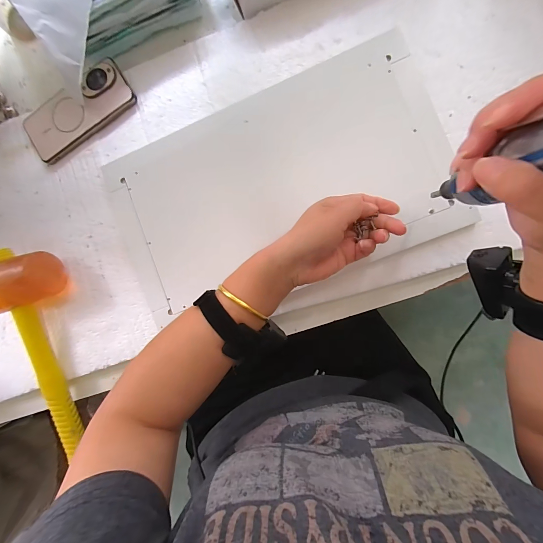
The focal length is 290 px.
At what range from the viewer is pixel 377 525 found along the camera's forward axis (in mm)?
174

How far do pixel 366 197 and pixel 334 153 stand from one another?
11.1cm

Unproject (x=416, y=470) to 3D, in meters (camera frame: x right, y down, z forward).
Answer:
(0.099, 0.137, 0.198)

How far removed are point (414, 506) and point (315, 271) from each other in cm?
19.2

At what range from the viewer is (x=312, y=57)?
0.376 meters

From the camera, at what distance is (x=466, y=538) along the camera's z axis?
0.520 feet

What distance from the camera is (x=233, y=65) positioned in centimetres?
39.6

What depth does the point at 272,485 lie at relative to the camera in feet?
0.648

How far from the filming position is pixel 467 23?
0.356 m

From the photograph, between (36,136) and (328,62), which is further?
(36,136)

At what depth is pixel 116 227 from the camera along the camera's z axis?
0.405m

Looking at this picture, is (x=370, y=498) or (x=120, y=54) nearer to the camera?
(x=370, y=498)

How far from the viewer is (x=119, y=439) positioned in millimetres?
246

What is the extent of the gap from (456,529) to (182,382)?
0.720 feet

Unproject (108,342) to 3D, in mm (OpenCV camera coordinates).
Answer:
(-233, 102, 414)

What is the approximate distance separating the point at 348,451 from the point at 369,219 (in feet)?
0.719

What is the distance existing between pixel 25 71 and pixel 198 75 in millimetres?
308

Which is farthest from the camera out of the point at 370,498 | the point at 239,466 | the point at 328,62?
the point at 328,62

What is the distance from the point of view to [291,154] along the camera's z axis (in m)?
0.398

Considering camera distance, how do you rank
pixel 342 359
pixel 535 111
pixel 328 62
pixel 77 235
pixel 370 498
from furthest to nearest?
pixel 342 359 > pixel 77 235 > pixel 328 62 > pixel 370 498 > pixel 535 111

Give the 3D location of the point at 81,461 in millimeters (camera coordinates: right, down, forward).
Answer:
(-158, 158, 240)

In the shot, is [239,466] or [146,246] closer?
[239,466]

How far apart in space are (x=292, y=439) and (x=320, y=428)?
0.033 m
